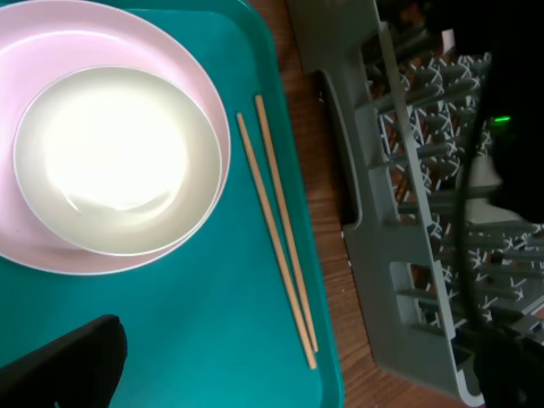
Input: How far does the hand have to reach forward to get level with the teal tray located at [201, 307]?
1: 7.4 cm
2: 3.5 cm
3: 1.6 cm
4: 15.7 cm
Output: 4
Input: How far does the hand have to reach forward to get level with the dish rack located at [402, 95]?
1: 31.0 cm
2: 44.7 cm
3: 21.5 cm
4: 14.9 cm
Output: 3
Input: How far does the hand have to reach forward to get level with the white bowl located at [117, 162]?
1: 31.2 cm
2: 10.5 cm
3: 18.1 cm
4: 6.1 cm
Output: 3
Input: how far should the hand go to the side and up or down to be in front of the dish rack
1: right by 7.7 cm; up by 2.4 cm
2: left by 7.7 cm; down by 2.4 cm
3: left by 7.7 cm; up by 2.4 cm
4: right by 7.7 cm; down by 2.4 cm
Output: 1
Input: left or right of the gripper, the teal tray?
1: left
2: right
Output: 1
Input: Where is the white bowl left-right relative to the gripper fingers, and how far?
1: left by 13.3 cm
2: right by 13.3 cm
Output: 1
